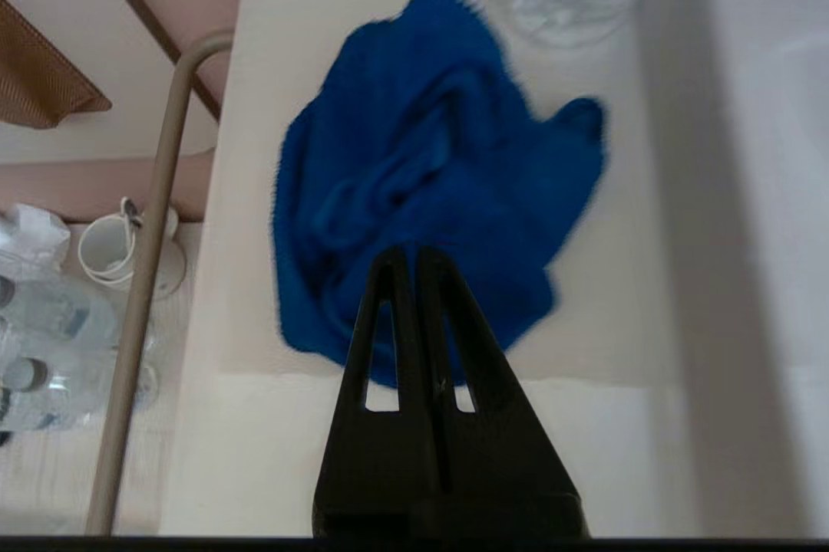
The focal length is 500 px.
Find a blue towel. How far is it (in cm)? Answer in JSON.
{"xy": [424, 163], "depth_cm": 16.9}
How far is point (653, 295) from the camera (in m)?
0.22
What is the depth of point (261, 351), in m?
0.23
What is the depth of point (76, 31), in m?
0.35
